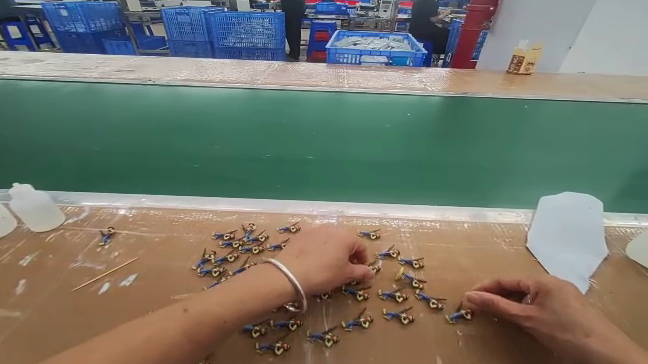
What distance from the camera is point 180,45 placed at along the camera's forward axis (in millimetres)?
3460

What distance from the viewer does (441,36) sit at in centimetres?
360.6

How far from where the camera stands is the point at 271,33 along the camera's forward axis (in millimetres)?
2825

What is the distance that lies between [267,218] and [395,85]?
33.25 inches

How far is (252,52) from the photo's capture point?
9.926 ft

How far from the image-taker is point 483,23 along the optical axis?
5.646ft

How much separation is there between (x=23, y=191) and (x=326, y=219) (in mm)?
381

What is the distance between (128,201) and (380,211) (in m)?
0.378

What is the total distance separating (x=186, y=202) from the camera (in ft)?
1.626

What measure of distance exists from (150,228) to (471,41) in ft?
7.304

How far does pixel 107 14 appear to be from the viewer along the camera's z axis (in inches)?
135.09

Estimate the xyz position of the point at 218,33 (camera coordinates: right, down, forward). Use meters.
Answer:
(-1.089, -1.970, 2.834)

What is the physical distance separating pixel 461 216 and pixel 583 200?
0.182 meters

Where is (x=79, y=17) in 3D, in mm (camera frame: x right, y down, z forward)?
(-3021, -2628, 3366)

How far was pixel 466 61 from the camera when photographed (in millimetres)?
1916

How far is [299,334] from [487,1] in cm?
223.6

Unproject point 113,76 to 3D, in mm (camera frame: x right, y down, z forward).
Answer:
(-734, -480, 1019)

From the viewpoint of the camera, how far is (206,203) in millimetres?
492
